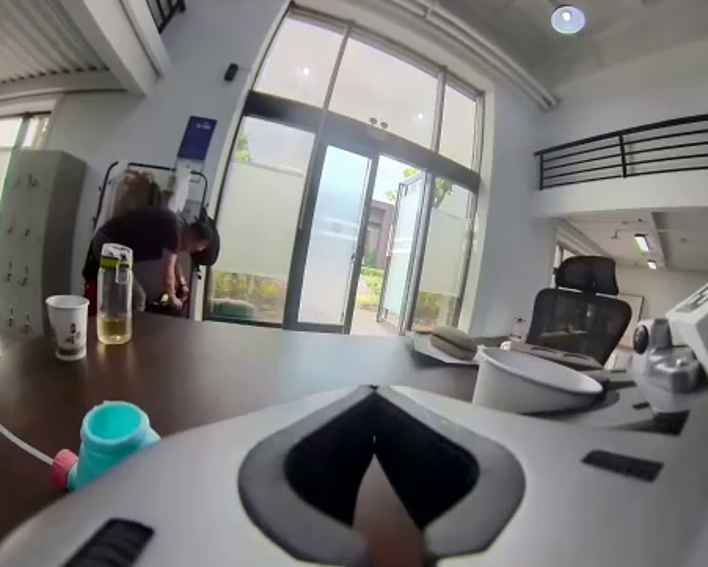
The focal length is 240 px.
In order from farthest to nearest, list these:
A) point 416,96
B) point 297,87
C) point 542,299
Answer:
point 416,96, point 297,87, point 542,299

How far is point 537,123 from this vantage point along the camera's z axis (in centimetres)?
317.0

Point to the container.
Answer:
(115,437)

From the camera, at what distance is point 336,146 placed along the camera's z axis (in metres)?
2.526

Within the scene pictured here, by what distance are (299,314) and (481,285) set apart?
2.507m

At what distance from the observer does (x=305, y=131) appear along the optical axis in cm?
242.5

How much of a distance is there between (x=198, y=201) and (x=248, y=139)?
94.9 cm

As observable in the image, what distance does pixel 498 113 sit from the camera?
2.868 metres

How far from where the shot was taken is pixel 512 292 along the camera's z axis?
3.359m

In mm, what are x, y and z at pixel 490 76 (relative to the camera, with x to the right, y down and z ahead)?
(2215, -3389, 2699)

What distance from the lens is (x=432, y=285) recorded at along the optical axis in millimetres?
3191

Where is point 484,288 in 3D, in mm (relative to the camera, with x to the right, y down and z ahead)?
(1885, 87, 3157)

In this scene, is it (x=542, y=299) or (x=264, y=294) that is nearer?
(x=542, y=299)

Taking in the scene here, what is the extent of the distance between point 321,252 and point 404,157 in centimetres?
162.6

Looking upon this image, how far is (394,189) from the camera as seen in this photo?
3.129m

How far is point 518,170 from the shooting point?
311.4 cm

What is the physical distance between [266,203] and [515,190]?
12.017ft

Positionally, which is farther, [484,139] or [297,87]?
[484,139]

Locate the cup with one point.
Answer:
(536, 377)
